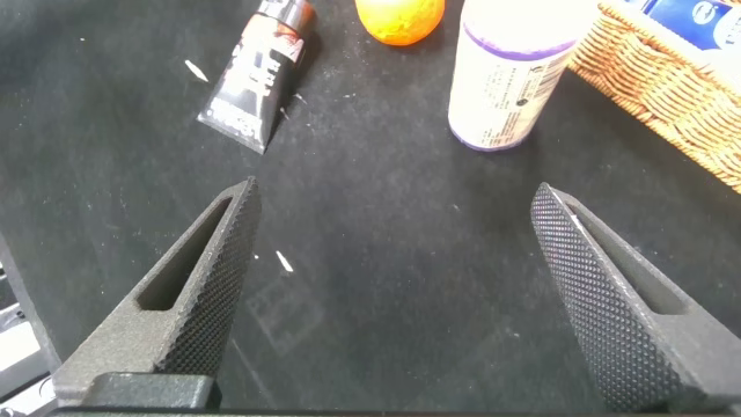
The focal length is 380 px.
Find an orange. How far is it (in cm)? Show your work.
Position in the image: (400, 21)
Opposite edges: (362, 23), (438, 23)
Size in the image = 438 - 362 = 76 px
Real size ≈ 6.1 cm
Depth = focal length · real size / size in the image = 380 · 6.1 / 76 = 30.5 cm
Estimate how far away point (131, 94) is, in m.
0.36
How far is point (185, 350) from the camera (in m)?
0.08
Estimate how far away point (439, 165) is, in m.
0.29
